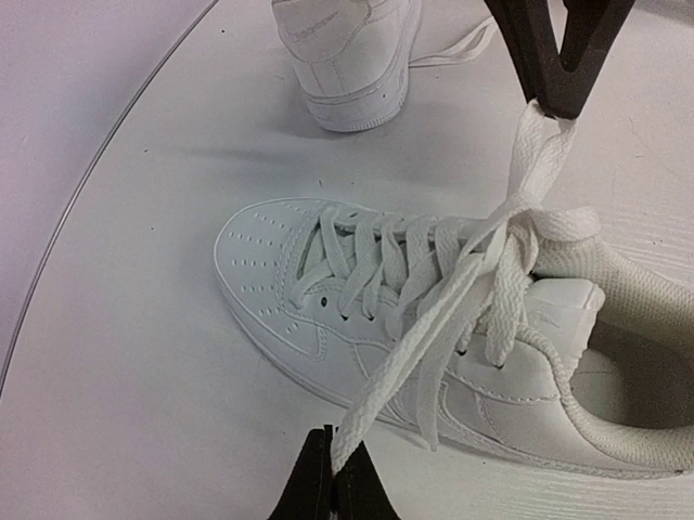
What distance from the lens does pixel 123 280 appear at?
292 mm

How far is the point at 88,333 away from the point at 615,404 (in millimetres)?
394

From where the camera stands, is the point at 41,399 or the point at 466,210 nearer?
the point at 466,210

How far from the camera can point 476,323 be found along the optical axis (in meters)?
0.096

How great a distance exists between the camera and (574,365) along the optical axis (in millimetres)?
87

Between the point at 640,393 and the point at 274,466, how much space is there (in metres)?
0.204

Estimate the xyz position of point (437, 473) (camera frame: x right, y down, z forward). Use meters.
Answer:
(0.053, 0.117, 0.167)

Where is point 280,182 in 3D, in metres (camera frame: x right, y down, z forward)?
(-0.044, -0.054, 0.277)

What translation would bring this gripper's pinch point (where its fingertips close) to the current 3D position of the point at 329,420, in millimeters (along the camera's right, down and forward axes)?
(-5, 44, 102)

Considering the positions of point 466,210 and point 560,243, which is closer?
point 560,243

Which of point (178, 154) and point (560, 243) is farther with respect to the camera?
point (178, 154)

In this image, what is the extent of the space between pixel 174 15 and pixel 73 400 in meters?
0.571

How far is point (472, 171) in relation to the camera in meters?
0.231

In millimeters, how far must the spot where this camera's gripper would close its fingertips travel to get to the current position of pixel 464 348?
44

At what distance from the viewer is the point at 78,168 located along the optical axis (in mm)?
415

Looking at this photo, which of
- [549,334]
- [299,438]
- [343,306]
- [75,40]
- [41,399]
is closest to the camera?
[549,334]

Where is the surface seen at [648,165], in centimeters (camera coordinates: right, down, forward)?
(21.9, -6.2, 19.1)

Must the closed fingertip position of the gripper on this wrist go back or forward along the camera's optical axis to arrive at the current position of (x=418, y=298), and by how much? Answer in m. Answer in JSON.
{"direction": "forward", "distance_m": 0.019}

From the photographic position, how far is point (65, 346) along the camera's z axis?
28.8 centimetres

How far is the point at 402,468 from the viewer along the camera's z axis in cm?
17.4

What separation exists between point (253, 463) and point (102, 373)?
0.537ft

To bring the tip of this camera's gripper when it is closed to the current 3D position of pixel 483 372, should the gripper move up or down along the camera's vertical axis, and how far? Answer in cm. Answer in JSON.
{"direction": "up", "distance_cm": 1.9}

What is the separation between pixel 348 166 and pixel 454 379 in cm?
19.1

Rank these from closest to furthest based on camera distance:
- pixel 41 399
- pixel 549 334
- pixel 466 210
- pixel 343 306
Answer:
pixel 549 334
pixel 343 306
pixel 466 210
pixel 41 399

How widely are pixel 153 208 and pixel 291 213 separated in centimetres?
19.6

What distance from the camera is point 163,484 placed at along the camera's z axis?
0.675 feet

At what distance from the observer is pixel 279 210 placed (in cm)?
19.5
